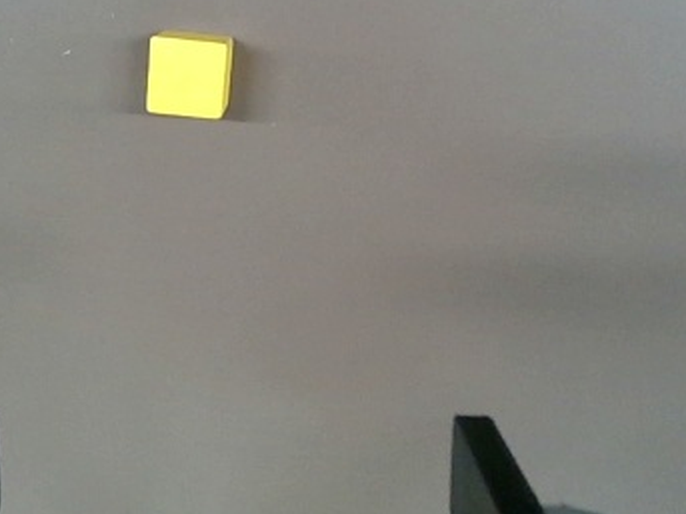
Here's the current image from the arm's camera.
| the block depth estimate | 19.5 in |
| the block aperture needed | 2.2 in |
